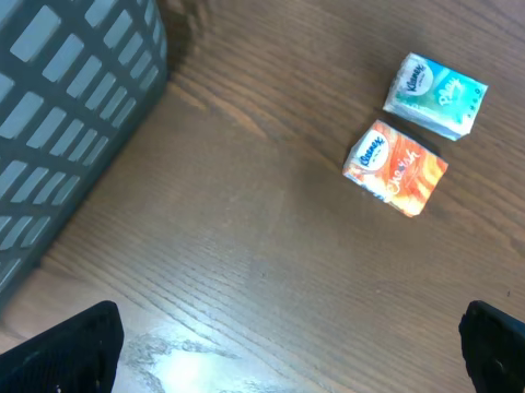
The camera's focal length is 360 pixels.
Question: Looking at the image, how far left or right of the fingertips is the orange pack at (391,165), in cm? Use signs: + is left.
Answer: -9

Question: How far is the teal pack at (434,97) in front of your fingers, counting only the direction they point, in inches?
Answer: 10

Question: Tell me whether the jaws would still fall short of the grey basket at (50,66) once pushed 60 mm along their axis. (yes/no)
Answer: Yes.

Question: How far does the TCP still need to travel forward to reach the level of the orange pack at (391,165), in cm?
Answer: 21

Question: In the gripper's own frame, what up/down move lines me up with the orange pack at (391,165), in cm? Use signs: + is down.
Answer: 4

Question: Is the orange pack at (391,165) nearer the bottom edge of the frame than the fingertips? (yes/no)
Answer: No.

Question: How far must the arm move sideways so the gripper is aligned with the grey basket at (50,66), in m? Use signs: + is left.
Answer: 0.12

